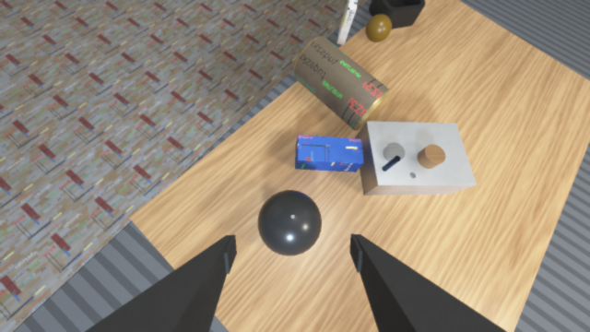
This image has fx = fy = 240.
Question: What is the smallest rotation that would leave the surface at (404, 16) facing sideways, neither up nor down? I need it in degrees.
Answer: 0

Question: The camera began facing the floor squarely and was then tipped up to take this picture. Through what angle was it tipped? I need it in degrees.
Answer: 23

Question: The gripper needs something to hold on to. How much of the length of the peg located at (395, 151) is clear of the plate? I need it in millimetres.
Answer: 8

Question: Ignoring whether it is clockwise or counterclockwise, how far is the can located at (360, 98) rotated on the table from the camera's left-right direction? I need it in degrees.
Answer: 45

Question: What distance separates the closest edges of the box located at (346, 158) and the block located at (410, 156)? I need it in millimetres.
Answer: 5

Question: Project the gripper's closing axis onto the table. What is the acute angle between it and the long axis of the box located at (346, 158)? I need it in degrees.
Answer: 1

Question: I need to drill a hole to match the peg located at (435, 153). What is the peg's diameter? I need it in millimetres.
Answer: 24

